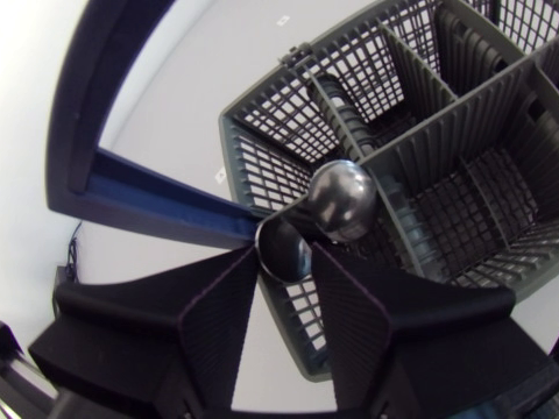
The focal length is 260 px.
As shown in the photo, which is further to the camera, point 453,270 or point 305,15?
point 305,15

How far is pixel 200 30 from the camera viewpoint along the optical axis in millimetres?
422

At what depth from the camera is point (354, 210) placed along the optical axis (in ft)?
0.341

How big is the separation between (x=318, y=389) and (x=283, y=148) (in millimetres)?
216

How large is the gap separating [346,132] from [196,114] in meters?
0.306

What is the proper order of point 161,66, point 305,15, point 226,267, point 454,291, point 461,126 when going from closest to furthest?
point 454,291 < point 226,267 < point 461,126 < point 305,15 < point 161,66

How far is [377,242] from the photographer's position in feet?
0.640

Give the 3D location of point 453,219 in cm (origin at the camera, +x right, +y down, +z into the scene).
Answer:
(12.9, 1.0, 16.6)

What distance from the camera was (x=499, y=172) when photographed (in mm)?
150

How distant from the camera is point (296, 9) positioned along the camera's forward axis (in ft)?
0.955

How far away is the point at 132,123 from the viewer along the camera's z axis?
0.501m

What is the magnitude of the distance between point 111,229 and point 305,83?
517 millimetres

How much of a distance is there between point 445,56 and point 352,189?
13.1 centimetres

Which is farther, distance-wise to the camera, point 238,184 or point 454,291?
point 238,184

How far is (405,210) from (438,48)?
124mm

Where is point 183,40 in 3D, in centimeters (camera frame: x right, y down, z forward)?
(-21.0, -35.9, 45.5)

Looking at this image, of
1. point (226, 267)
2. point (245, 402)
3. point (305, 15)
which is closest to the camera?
point (226, 267)

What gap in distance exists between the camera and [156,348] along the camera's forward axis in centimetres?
4.1

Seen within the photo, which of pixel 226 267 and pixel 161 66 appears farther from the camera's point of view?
pixel 161 66

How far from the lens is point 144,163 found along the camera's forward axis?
1.396ft

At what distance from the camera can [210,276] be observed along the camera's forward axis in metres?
0.068

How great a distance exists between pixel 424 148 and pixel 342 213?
56mm

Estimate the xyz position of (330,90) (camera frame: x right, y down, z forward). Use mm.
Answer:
(28, -67, 135)
